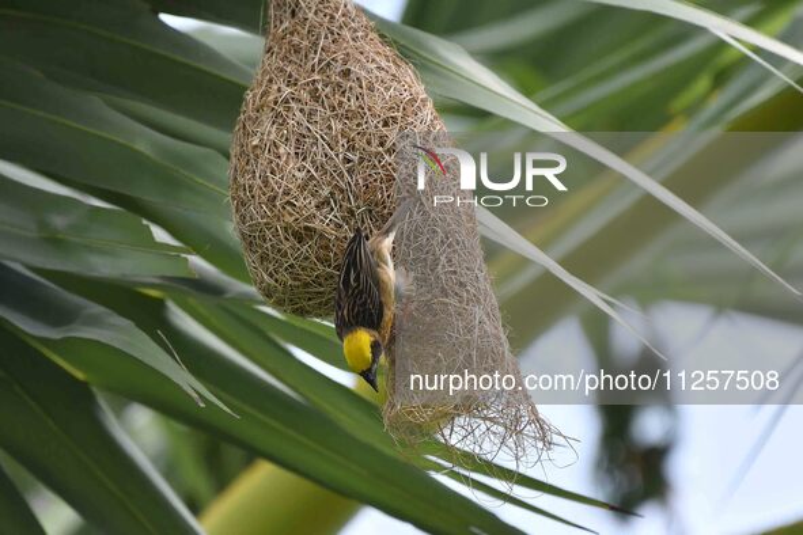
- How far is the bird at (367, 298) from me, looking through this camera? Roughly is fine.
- 1.78 m
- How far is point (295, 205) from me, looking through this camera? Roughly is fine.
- 1.87 m
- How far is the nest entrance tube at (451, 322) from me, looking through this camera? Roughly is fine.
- 1.81 m
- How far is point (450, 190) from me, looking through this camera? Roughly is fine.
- 1.80 m
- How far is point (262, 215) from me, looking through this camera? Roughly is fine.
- 1.88 m
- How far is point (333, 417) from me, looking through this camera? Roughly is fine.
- 2.12 m
